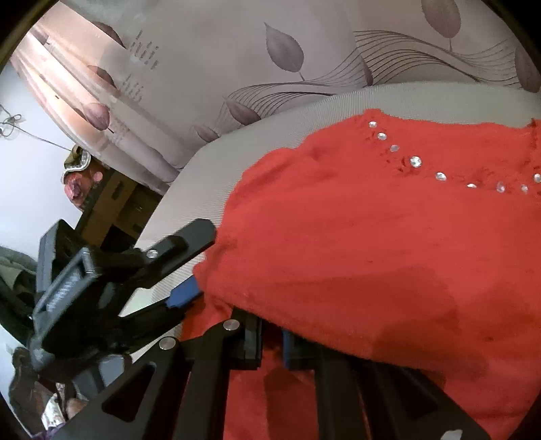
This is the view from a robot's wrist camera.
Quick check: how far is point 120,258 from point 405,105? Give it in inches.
10.9 inches
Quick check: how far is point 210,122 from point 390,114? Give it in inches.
15.4 inches
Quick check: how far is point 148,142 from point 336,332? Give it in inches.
27.1 inches
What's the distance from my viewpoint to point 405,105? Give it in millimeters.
159 millimeters
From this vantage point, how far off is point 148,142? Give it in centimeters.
53.4 centimeters
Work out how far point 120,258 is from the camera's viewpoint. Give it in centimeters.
8.3 centimeters
